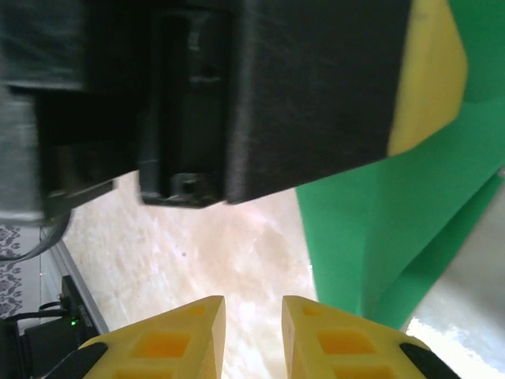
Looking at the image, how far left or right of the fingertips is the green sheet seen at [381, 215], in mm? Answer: 47 mm right.
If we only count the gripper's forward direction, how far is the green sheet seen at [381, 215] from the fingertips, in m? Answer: About 0.030 m.
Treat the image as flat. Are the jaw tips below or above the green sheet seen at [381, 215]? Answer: Below.
